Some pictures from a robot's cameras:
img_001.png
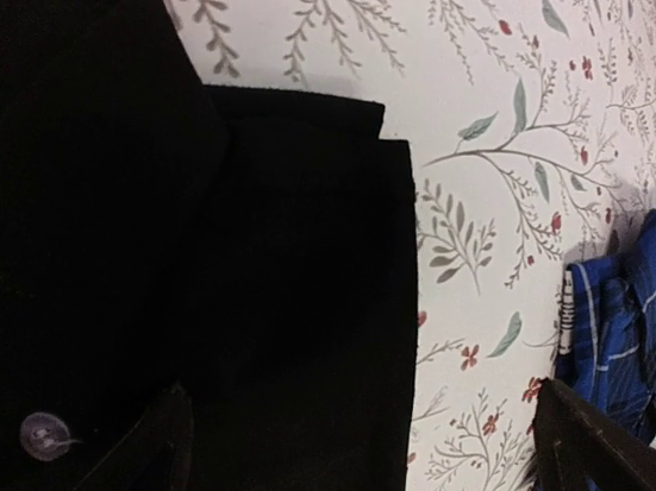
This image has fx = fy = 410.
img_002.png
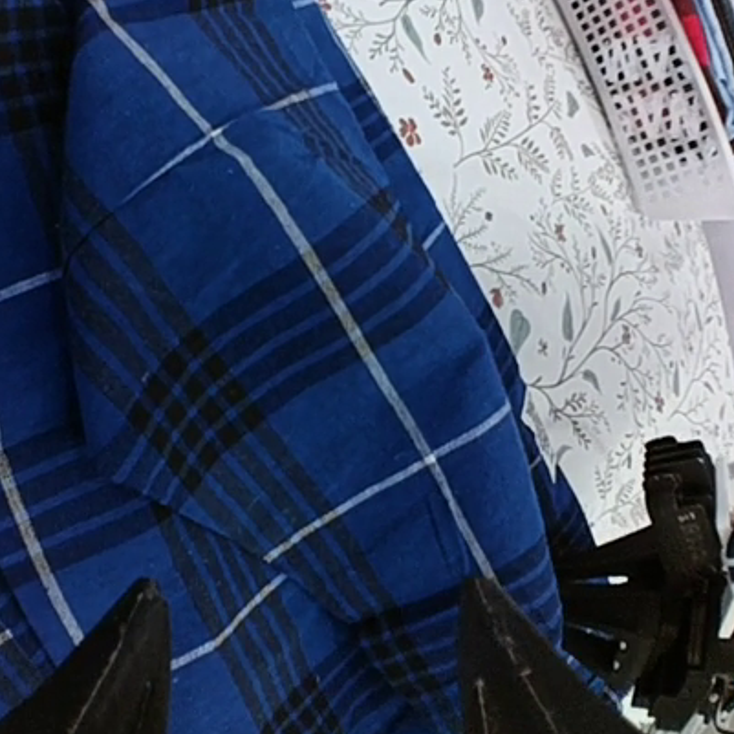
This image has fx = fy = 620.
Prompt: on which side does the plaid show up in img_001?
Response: right

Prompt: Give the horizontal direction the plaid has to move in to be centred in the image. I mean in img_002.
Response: right

